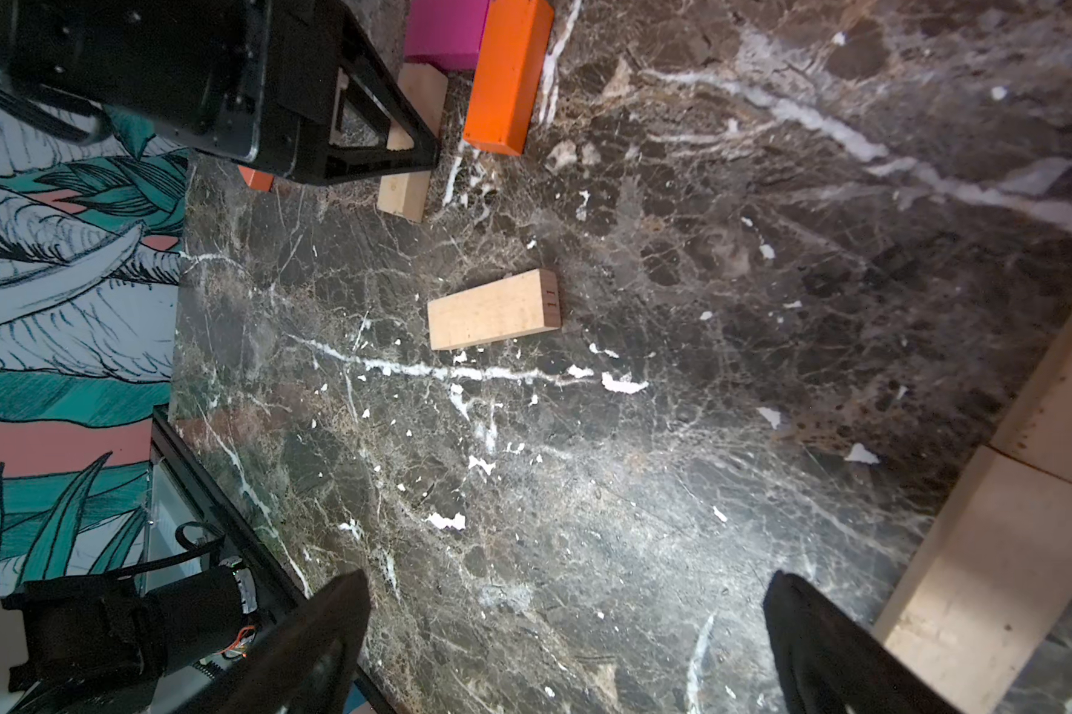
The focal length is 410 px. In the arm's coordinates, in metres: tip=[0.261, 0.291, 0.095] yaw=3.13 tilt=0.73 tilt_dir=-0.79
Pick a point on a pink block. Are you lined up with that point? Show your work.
Pink block: at (449, 14)
Where the gripper would land if lowered straight down: (675, 500)
Error right in the picture ≈ -0.107 m
Error up in the picture ≈ 0.217 m
Picture right, in the arm's axes = (cos(yaw), sin(yaw)) = (cos(3.13), sin(3.13)) = (-1.000, 0.012)
Picture up, in the arm's axes = (-sin(yaw), cos(yaw)) = (-0.012, -1.000)
Move = error right · picture right + error up · picture up = -0.107 · (-1.000, 0.012) + 0.217 · (-0.012, -1.000) = (0.104, -0.218) m
Goal = tip + move = (0.261, 0.291) + (0.104, -0.218) = (0.365, 0.073) m
Distance to move = √(0.104² + (-0.218)²) = 0.242 m
Lined up (within 0.02 m)? 0.242 ≥ 0.02, so no
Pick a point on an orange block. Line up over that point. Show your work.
Orange block: at (517, 26)
Where the gripper would land if lowered straight down: (675, 500)
Error right in the picture ≈ -0.063 m
Error up in the picture ≈ 0.192 m
Picture right, in the arm's axes = (cos(yaw), sin(yaw)) = (cos(3.13), sin(3.13)) = (-1.000, 0.012)
Picture up, in the arm's axes = (-sin(yaw), cos(yaw)) = (-0.012, -1.000)
Move = error right · picture right + error up · picture up = -0.063 · (-1.000, 0.012) + 0.192 · (-0.012, -1.000) = (0.061, -0.193) m
Goal = tip + move = (0.261, 0.291) + (0.061, -0.193) = (0.322, 0.098) m
Distance to move = √(0.061² + (-0.193)²) = 0.202 m
Lined up to begin with (within 0.02 m)? 0.202 ≥ 0.02, so no
